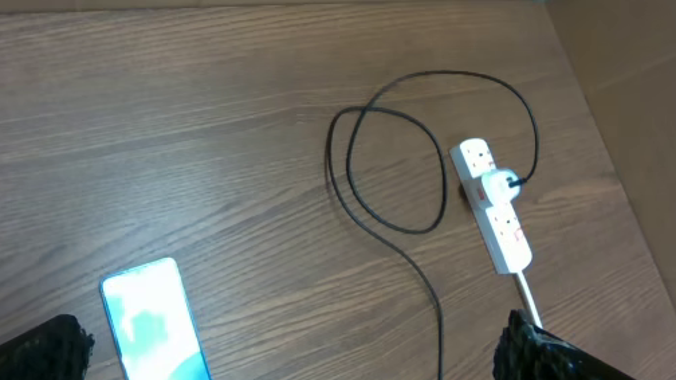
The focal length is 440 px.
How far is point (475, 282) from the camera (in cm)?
64.0
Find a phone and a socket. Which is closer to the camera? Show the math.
Phone: pixel (152, 324), depth: about 43.8 cm
Socket: pixel (506, 243), depth: about 64.8 cm
Depths: 43.8 < 64.8
Closer to the camera: phone
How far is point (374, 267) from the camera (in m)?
0.57
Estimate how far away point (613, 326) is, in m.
0.75
